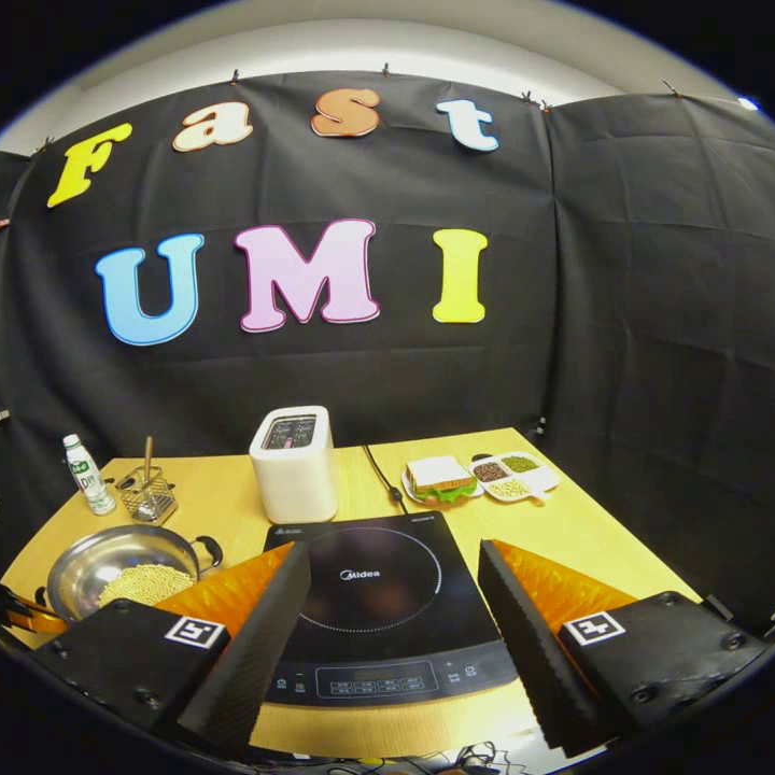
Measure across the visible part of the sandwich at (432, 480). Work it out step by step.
Real size ≈ 12.1 cm
Edge pixels: (409, 480), (476, 480)
Size in pixels = 476 − 409 = 67 px
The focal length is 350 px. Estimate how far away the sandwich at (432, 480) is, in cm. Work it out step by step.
Depth = focal length × real size ÷ size in pixels = 350 × 12.1 ÷ 67 = 63.2 cm
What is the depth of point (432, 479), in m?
0.61
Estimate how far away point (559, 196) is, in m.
0.88
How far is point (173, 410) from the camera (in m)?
0.84
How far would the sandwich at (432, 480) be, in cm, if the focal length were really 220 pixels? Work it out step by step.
Depth = focal length × real size ÷ size in pixels = 220 × 12.1 ÷ 67 = 39.7 cm
